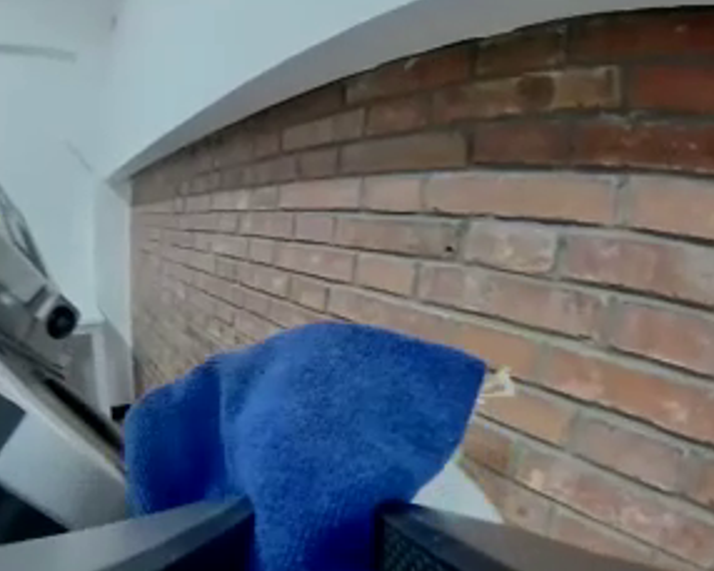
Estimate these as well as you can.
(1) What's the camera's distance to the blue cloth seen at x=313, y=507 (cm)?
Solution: 9.1 cm.
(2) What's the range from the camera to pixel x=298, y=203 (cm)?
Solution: 71.5 cm.
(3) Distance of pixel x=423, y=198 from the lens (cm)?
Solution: 50.7 cm.
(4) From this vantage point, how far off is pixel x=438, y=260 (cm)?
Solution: 49.5 cm.
